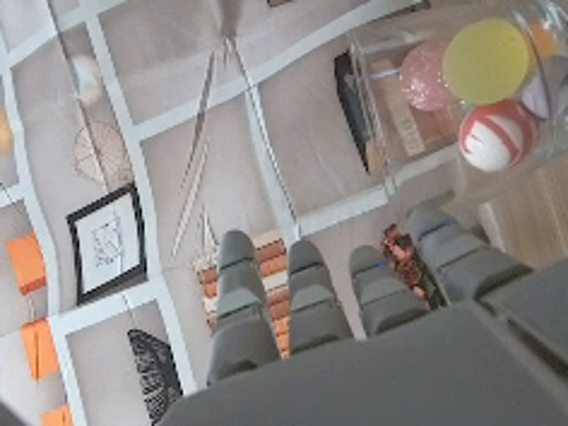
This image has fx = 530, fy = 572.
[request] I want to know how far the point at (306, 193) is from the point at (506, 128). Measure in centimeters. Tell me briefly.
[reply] I'd say 33.5 centimetres.
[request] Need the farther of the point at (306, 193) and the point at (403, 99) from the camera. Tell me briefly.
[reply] I think the point at (306, 193).
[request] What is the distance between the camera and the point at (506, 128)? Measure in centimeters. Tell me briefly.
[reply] The camera is 24.5 centimetres from the point at (506, 128).
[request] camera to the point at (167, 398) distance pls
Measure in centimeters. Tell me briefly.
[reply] The point at (167, 398) sits about 58.0 centimetres away.
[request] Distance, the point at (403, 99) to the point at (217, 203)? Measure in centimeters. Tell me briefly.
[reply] They're about 35.9 centimetres apart.
